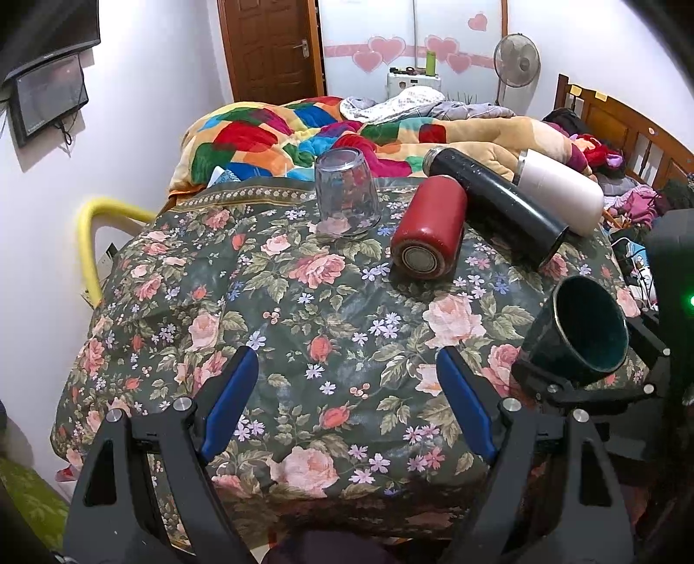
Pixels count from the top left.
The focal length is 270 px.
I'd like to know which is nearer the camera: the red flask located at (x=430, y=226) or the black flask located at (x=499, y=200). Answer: red flask
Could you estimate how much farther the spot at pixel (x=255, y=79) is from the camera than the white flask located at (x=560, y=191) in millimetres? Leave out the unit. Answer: 1696
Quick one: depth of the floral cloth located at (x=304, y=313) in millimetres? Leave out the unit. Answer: 239
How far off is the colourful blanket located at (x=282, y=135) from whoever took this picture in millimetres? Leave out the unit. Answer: 677
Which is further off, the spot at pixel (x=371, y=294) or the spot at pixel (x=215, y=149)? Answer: spot at pixel (x=215, y=149)
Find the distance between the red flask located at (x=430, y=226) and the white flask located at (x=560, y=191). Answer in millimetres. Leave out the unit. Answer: 214
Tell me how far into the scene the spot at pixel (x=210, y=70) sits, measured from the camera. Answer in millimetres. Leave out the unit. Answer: 1628
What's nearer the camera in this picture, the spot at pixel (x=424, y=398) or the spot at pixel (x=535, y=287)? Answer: spot at pixel (x=424, y=398)
